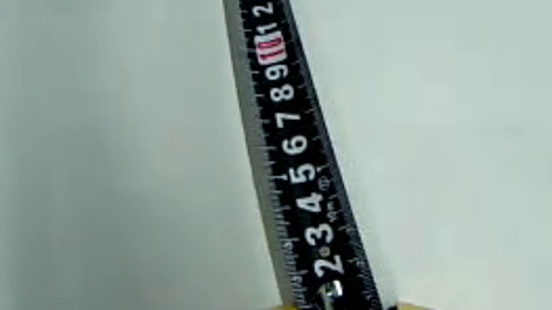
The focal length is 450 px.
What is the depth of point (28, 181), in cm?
15.2
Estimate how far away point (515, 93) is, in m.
0.168
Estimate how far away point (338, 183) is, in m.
0.137
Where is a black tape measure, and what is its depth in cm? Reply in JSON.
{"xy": [303, 197], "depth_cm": 13.6}
